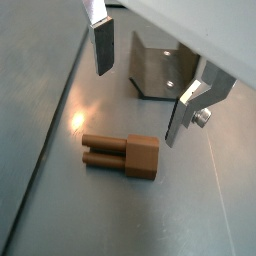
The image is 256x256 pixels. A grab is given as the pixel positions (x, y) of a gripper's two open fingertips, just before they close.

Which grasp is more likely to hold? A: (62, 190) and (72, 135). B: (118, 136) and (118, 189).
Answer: B

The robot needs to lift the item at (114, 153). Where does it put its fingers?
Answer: [[125, 135], [125, 190]]

